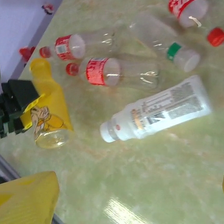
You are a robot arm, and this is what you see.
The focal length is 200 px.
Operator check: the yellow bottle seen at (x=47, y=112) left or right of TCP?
Left.
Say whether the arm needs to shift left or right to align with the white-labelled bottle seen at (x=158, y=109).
Right.
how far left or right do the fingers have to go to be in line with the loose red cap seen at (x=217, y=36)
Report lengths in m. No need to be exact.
Right 0.14 m.
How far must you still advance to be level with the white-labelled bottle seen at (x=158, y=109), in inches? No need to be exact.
9 in.
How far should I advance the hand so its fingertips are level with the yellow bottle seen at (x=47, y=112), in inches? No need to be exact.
10 in.
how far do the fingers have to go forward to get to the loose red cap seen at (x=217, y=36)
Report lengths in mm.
292 mm.
